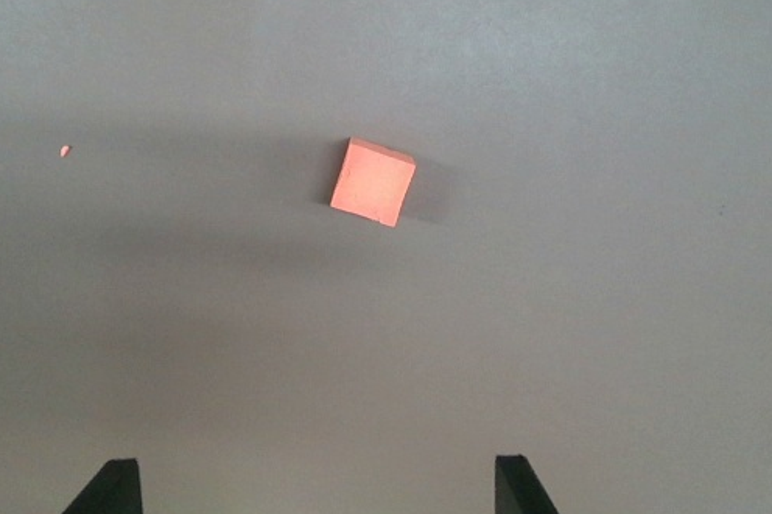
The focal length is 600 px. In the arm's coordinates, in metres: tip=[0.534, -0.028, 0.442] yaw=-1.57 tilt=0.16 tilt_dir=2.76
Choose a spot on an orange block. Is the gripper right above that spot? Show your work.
Orange block: pixel (374, 181)
Where the gripper would land: (368, 198)
Offset right in the picture ≈ 0.006 m
Offset up in the picture ≈ 0.016 m
Picture right, in the arm's axes = (cos(yaw), sin(yaw)) = (cos(-1.57), sin(-1.57)) = (0.001, -1.000)
Picture up, in the arm's axes = (-sin(yaw), cos(yaw)) = (1.000, 0.001)
Move = offset right × picture right + offset up × picture up = 0.006 × (0.001, -1.000) + 0.016 × (1.000, 0.001) = (0.016, -0.006) m
New position = tip + move = (0.534, -0.028) + (0.016, -0.006) = (0.550, -0.034) m
Distance to move = √(0.016² + (-0.006)²) = 0.017 m
Lined up (within 0.02 m)? 0.017 < 0.02, so yes
